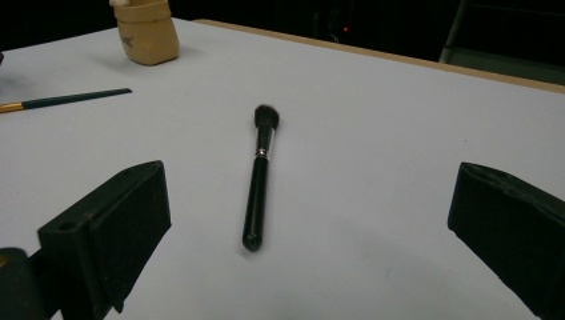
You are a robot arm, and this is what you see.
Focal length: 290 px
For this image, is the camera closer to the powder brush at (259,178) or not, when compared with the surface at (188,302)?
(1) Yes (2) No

(2)

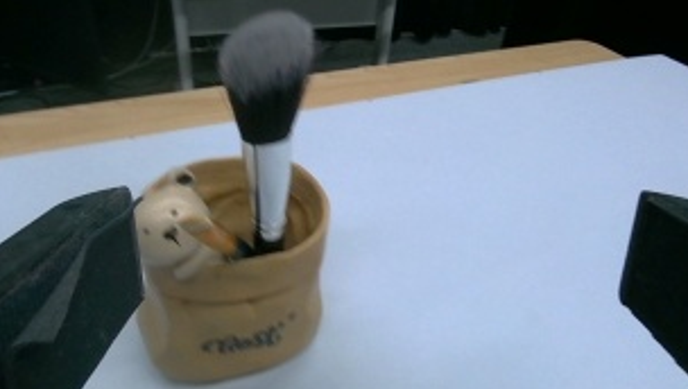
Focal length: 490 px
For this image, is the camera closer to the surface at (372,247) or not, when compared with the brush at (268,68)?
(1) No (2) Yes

(1)

